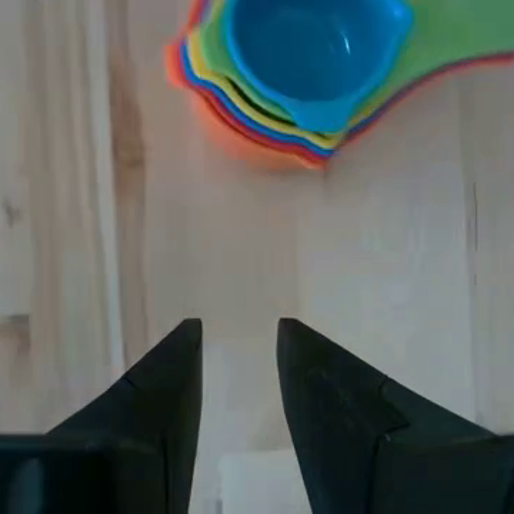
Can you see if the blue cup located at (x=311, y=47) is left of the fingertips?
(a) Yes
(b) No
(b)
Determine if the end effector, advanced 4 centimetres along its pointing direction, would still be short of the blue cup located at (x=311, y=47).
(a) No
(b) Yes
(b)
how far is the blue cup located at (x=311, y=47) off the gripper line vertically in the hand cam
(a) 7.2 centimetres down
(b) 7.2 centimetres up
(b)
